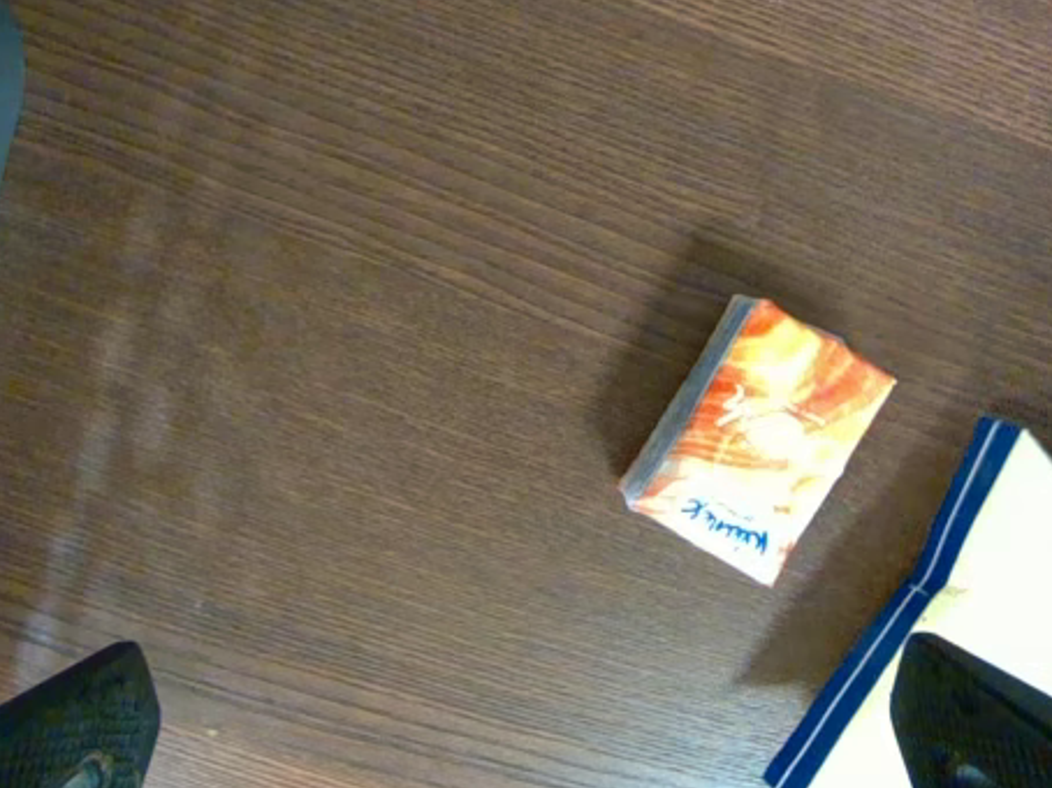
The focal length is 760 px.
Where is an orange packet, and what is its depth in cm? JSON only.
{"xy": [738, 469], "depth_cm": 22.2}
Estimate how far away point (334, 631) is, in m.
0.26
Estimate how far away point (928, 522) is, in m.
0.26
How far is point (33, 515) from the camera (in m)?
0.26
